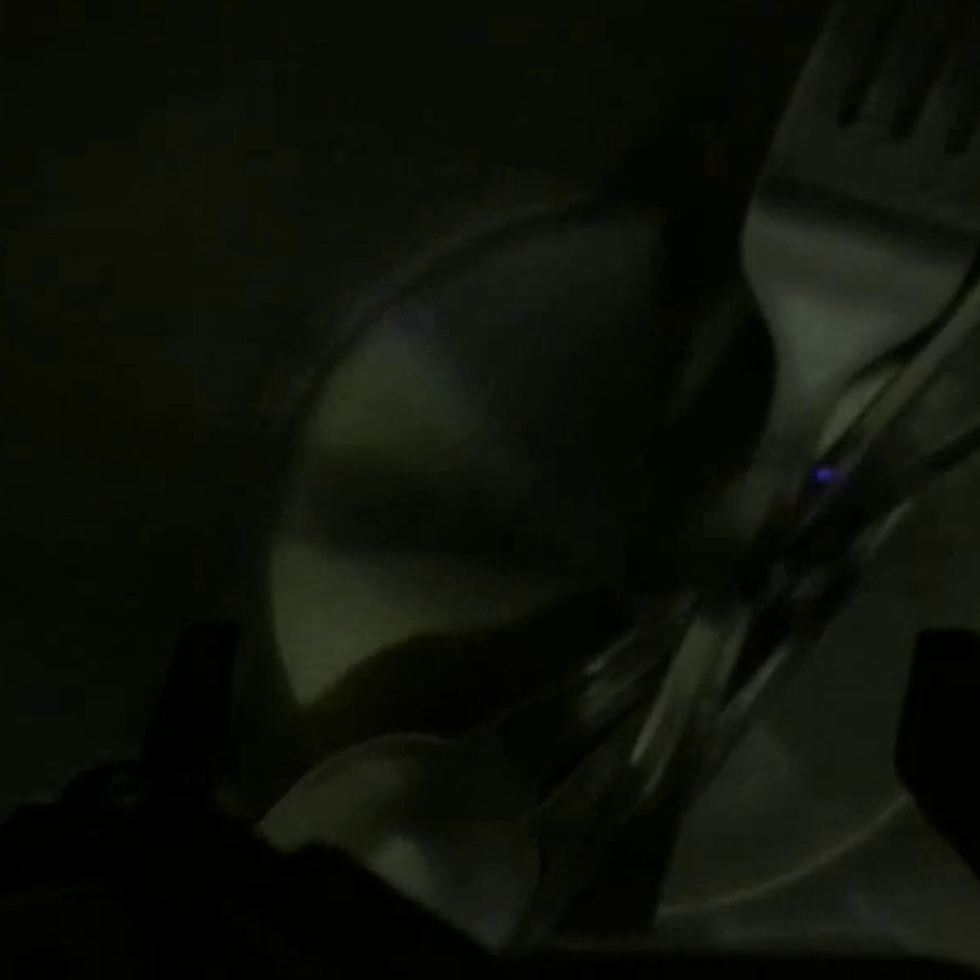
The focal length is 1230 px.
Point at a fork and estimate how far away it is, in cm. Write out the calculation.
Position in the image: (965, 7)
Opposite edges: (774, 144), (979, 244)
Apparent span = √((979 − 774)² + (244 − 144)²) = 228 px
Actual span ≈ 2.7 cm
Depth = focal length × actual span ÷ apparent span = 1230 × 2.7 ÷ 228 = 14.6 cm
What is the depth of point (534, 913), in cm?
18.3
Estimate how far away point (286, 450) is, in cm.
19.9
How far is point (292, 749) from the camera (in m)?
0.212
